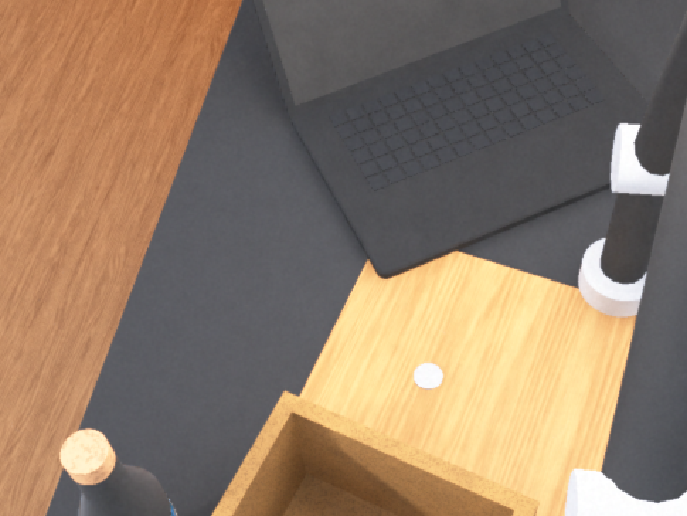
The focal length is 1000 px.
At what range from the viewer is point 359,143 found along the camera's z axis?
1.02 m

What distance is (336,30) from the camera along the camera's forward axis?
40.63 inches

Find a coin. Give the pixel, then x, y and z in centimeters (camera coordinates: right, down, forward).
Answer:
[428,376], at (7.5, 10.4, 87.6)

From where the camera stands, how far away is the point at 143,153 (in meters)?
2.18

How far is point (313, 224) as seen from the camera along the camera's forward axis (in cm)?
98.4

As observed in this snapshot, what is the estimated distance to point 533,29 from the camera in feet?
3.60

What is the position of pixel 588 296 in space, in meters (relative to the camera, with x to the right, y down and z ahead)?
(0.220, 0.035, 0.899)

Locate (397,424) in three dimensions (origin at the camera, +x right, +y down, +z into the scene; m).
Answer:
(0.046, 0.143, 0.853)

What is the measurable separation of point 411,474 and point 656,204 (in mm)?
286

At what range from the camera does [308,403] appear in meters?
0.74

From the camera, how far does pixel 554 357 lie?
34.67 inches

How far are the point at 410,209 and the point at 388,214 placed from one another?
22 millimetres

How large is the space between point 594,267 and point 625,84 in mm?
252

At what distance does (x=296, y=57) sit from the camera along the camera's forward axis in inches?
40.47

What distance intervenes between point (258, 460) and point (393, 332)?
0.763 ft
